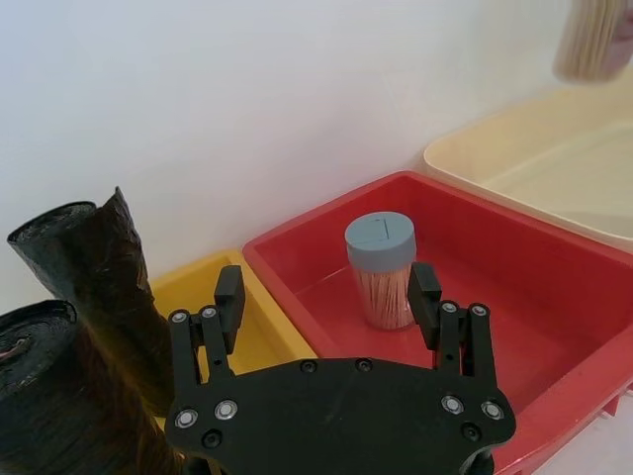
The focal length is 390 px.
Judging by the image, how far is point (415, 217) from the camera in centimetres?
40.3

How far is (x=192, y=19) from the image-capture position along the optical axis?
27.5cm

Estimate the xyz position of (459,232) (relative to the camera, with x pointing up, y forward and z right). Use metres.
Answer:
(0.006, 0.354, 0.131)

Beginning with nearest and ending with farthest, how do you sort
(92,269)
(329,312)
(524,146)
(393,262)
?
(92,269), (393,262), (329,312), (524,146)

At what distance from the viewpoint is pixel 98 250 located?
0.219 m

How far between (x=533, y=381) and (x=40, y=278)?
315mm

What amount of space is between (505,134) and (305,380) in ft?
1.452

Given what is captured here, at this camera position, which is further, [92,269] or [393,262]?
[393,262]

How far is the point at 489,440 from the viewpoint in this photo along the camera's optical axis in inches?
3.84

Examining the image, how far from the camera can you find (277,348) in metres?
0.282

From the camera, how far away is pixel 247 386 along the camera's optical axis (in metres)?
0.113

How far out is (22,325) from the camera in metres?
0.136

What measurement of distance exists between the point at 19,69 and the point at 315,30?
8.30 inches

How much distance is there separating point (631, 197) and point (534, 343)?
0.791 ft

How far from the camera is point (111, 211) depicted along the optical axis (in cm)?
22.5

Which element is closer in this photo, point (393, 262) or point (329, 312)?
point (393, 262)

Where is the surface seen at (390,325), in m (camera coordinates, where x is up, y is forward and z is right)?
(-0.070, 0.316, 0.060)
